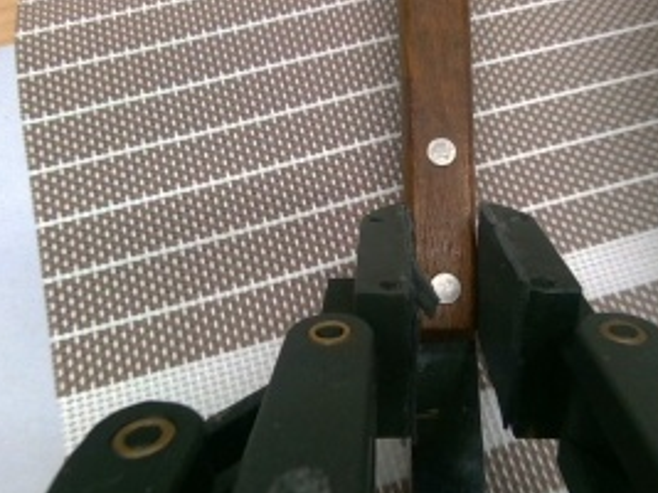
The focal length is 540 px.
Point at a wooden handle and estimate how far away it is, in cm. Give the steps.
Location: (437, 134)
Edges: (408, 141), (472, 140)
Apparent size = √((472 − 408)² + (141 − 140)²) = 64 px
True size ≈ 1.2 cm
Depth = focal length × true size / apparent size = 540 × 1.2 / 64 = 10.1 cm
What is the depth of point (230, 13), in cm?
13.5
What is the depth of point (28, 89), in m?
0.128
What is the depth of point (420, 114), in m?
0.103
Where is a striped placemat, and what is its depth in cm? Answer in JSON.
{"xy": [213, 134], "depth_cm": 12.5}
